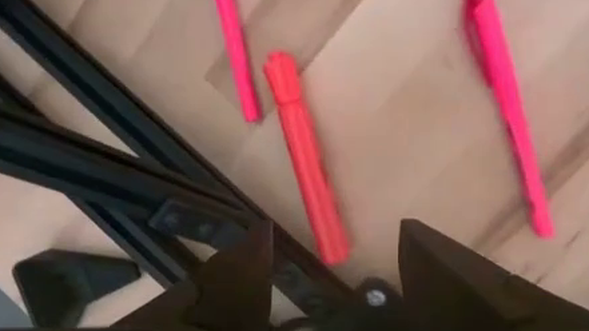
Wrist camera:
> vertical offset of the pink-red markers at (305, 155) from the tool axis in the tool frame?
Down: 2.3cm.
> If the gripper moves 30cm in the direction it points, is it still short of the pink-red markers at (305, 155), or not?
Nope.
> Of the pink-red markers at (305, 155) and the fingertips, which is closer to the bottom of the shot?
The fingertips.
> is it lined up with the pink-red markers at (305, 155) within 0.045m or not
Yep.
